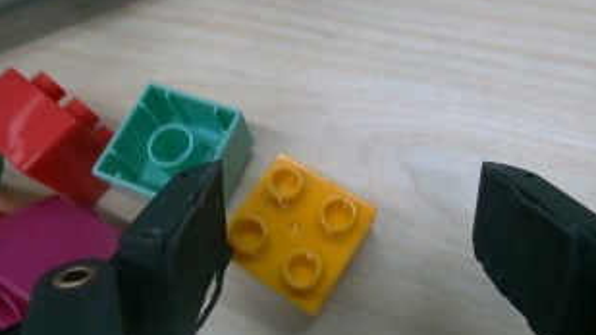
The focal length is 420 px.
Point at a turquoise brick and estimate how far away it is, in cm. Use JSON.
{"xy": [176, 141], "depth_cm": 12.3}
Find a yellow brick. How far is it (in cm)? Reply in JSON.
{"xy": [301, 231], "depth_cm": 10.7}
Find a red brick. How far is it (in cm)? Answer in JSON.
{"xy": [35, 128], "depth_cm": 11.1}
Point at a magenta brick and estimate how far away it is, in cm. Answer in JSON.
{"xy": [16, 253], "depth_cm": 10.1}
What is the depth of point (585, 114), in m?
0.137
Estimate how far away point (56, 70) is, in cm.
15.8
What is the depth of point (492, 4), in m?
0.158
